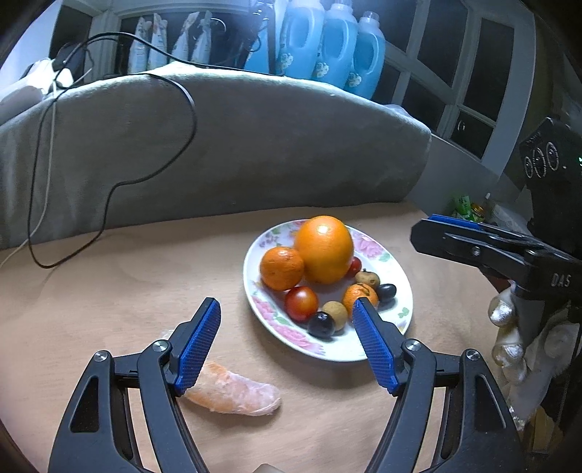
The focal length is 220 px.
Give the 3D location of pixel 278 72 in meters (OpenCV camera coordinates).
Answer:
(-0.020, -0.400, 0.420)

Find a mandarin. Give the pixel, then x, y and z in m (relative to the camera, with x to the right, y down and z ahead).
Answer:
(282,268), at (-0.004, 0.023, 0.191)

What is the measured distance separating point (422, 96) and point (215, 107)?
62.99 inches

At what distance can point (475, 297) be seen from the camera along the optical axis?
0.264 m

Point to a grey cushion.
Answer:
[226, 146]

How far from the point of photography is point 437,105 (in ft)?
3.906

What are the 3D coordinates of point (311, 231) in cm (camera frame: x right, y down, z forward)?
(2.4, -1.0, 21.6)

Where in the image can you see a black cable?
[107,203]

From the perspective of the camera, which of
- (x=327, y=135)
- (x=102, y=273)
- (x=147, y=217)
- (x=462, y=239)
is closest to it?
(x=462, y=239)

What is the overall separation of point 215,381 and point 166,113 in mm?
250

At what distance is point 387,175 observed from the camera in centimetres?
37.0

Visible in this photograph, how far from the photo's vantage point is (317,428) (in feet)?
0.424

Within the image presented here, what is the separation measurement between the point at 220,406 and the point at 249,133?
0.267 meters

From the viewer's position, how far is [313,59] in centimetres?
39.1

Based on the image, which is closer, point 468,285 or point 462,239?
point 462,239

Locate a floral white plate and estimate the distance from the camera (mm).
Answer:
(347, 348), 167 mm

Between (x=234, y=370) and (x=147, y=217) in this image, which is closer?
(x=234, y=370)

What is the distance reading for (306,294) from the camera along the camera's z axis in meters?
0.195

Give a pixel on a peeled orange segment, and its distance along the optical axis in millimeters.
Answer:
[233,395], 126 millimeters

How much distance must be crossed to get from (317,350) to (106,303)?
0.205 metres

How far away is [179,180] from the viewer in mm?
242

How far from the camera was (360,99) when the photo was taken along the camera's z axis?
0.262m
